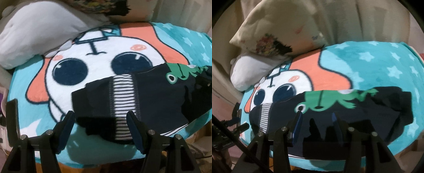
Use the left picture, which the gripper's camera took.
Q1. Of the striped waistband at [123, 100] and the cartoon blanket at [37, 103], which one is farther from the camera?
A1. the cartoon blanket

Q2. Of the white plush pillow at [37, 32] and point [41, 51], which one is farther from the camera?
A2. point [41, 51]

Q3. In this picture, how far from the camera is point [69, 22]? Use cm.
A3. 22.0 centimetres

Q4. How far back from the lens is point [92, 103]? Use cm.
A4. 17.0 centimetres

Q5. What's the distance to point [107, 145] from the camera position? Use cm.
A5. 16.9 centimetres

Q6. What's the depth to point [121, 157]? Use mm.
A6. 159 millimetres

